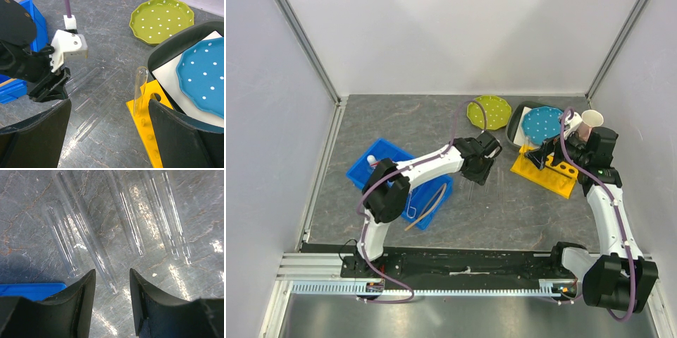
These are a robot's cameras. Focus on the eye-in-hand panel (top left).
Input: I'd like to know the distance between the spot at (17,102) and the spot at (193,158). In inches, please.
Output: ~19.9 inches
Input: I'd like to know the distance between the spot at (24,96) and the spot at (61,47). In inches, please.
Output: ~12.7 inches
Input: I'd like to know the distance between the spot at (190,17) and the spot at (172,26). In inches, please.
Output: ~2.2 inches
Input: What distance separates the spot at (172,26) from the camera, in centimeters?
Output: Estimated at 42.9 centimeters.
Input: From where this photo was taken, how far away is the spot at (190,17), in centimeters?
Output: 41.7 centimeters or so.
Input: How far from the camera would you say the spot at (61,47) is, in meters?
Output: Around 0.214 meters.
